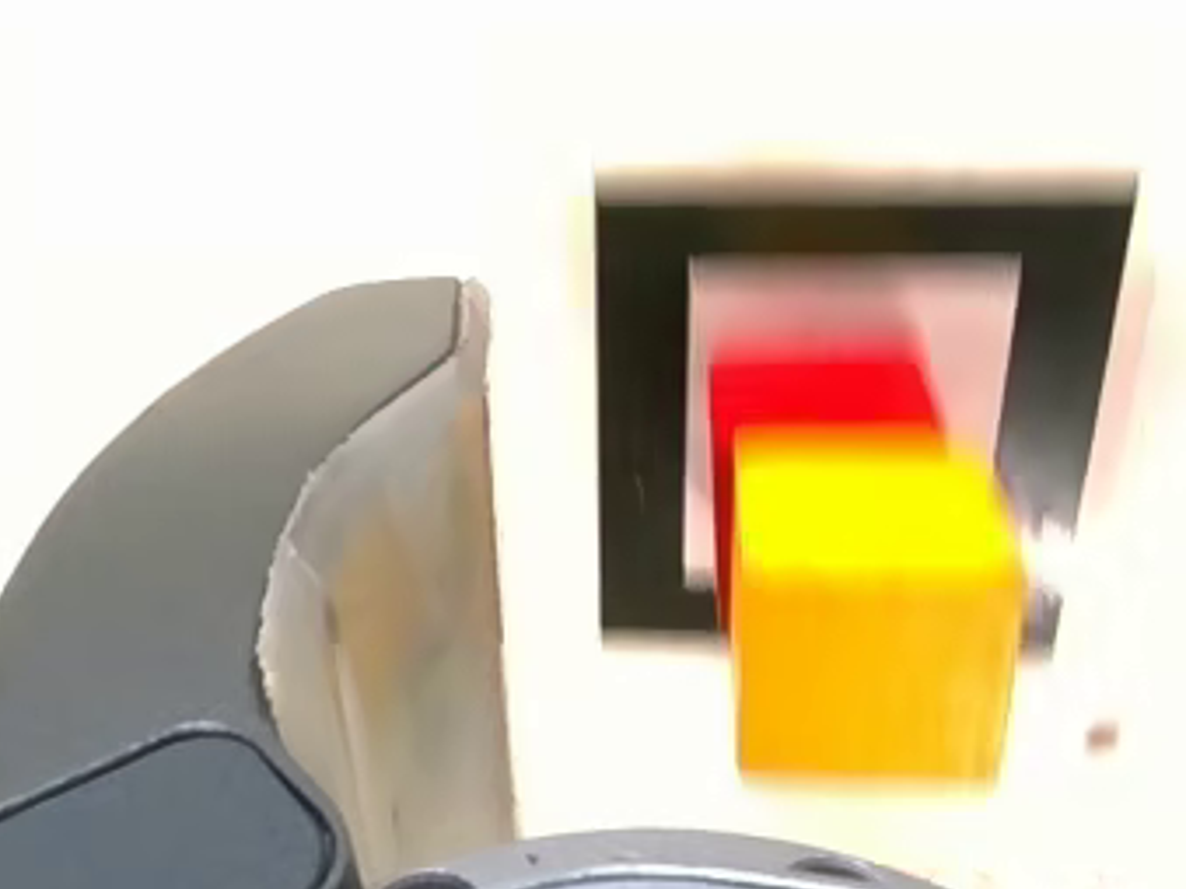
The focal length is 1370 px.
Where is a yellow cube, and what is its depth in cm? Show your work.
Pixel: (876, 544)
Opposite edges: (732, 603), (1019, 609)
Size in the image = √((1019 − 732)² + (609 − 603)²) = 287 px
Real size ≈ 4.1 cm
Distance from the camera = focal length × real size / size in the image = 1370 × 4.1 / 287 = 19.6 cm
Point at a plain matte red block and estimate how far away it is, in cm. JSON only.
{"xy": [858, 383], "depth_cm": 25.6}
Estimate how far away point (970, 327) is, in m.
0.261
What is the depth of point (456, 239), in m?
0.266
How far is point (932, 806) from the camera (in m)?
0.318
